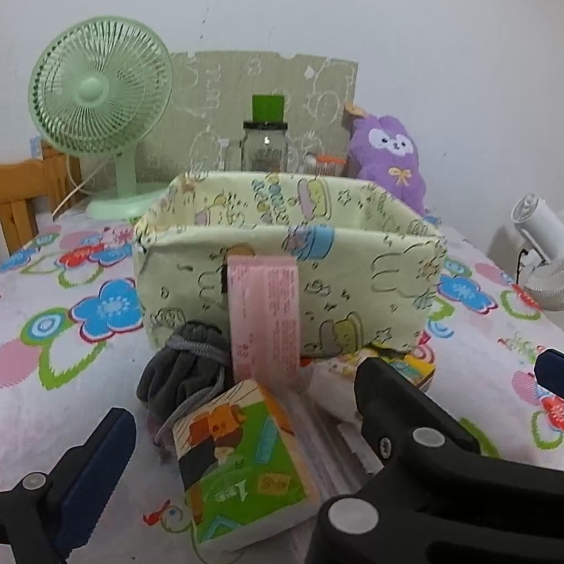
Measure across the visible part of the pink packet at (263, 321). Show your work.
Real size ≈ 4.0 cm
Edges: (230, 323), (299, 320)
Apparent size = √((299 − 230)² + (323 − 320)²) = 69 px
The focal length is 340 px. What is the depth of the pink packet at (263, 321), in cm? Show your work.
Depth = focal length × real size ÷ apparent size = 340 × 4.0 ÷ 69 = 19.7 cm
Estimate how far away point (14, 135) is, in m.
0.52
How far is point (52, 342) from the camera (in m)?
0.25
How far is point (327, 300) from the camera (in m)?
0.21
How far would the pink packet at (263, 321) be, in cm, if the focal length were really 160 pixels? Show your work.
Depth = focal length × real size ÷ apparent size = 160 × 4.0 ÷ 69 = 9.3 cm
